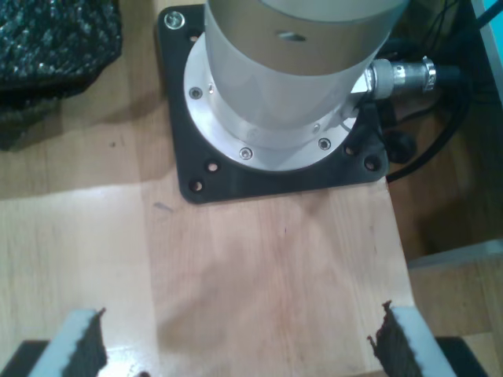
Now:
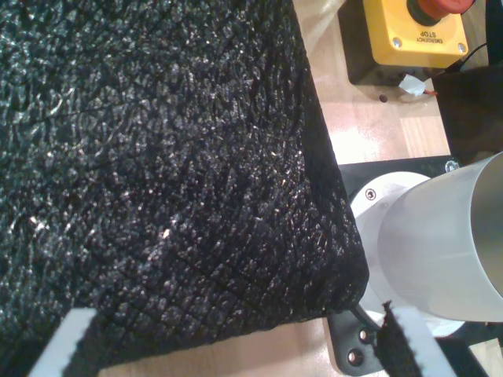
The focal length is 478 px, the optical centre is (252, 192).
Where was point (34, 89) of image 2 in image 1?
out of view
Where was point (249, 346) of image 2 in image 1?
[85, 170]
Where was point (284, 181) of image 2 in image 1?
out of view
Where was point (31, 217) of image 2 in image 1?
out of view
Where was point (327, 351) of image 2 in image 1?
[171, 180]
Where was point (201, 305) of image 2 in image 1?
out of view
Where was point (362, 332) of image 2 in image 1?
[213, 165]
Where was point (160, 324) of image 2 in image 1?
out of view
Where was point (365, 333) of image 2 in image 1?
[216, 166]
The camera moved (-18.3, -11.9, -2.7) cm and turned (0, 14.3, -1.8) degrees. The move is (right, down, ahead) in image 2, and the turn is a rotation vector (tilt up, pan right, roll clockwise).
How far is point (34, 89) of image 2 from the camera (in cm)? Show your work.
Match in image 1: out of view, so can't triangulate
Estimated depth ≈ 21.3 cm
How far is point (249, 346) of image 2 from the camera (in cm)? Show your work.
Match in image 1: (85, 170)
Lens distortion: small
Corrected for the turn = (85, 170) rotated by (0, -14.3, 1.8) degrees = (-64, 159)
Parallax in x = -64 - 249 = -313 px
Pixels from centre = -64 - 252 = -316 px
Depth = (focal length · move right - pixels from centre · move ahead) / parallax = (478 · (-18.3) - (-316) · (-2.7)) / (-313) = (-8747.4 - 853.2) / (-313) = -9600.6 / (-313) = 30.7 cm
